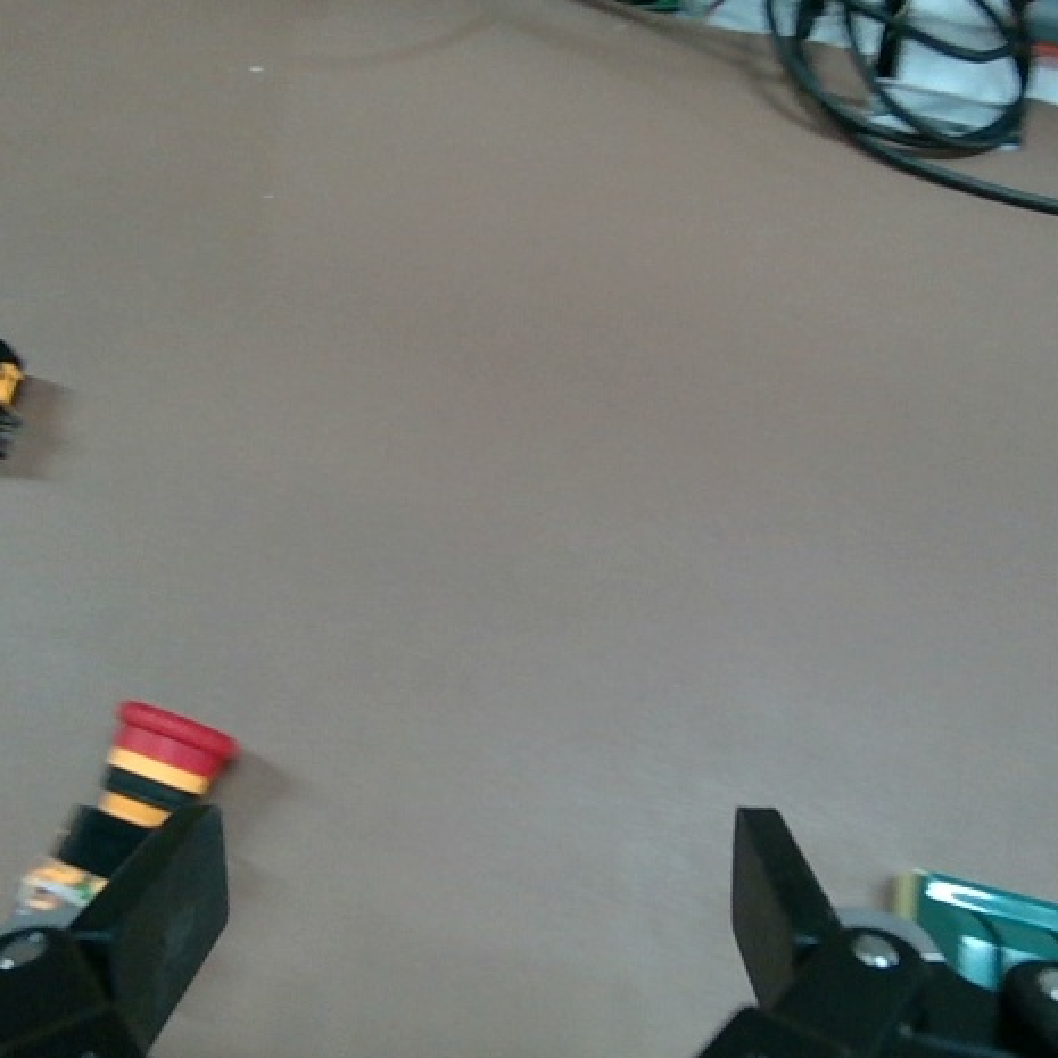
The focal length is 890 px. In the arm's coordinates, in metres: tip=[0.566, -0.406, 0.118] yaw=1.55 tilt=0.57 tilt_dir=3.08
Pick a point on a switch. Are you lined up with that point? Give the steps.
Switch: at (990, 920)
Spot straight below the gripper: (511, 921)
Error right in the picture ~ 0.135 m
Error up in the picture ~ -0.004 m
Picture right, in the arm's axes = (cos(yaw), sin(yaw)) = (cos(1.55), sin(1.55)) = (0.021, 1.000)
Picture up, in the arm's axes = (-sin(yaw), cos(yaw)) = (-1.000, 0.021)
Move = error right * picture right + error up * picture up = 0.135 * (0.021, 1.000) + (-0.004) * (-1.000, 0.021) = (0.007, 0.135) m
Target = tip + move = (0.566, -0.406) + (0.007, 0.135) = (0.573, -0.271) m
Distance to move = sqrt(0.007**2 + 0.135**2) = 0.135 m
Lined up (within 0.02 m)? 0.135 >= 0.02, so no
